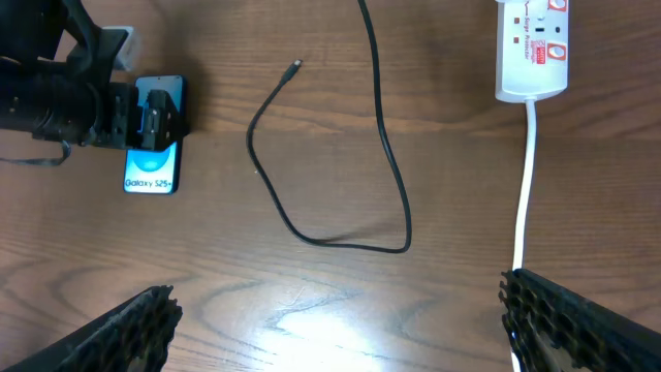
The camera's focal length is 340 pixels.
Projected onto the approach axis, the distance from the fingertips to the phone comes to 0.319 m.
Compared with the fingertips, the phone sits off to the side by 0.224 m left.
